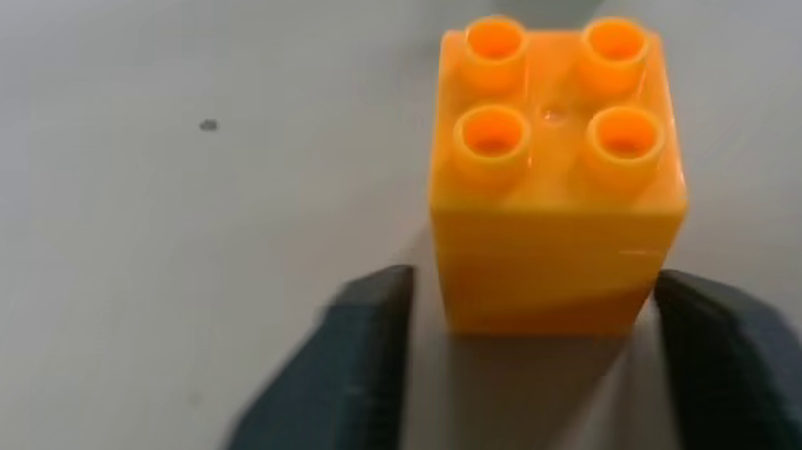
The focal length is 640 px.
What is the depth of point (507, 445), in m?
0.095
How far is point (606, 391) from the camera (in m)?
0.098
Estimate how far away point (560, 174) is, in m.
0.082
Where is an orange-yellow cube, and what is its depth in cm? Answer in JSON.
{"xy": [560, 190], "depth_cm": 8.1}
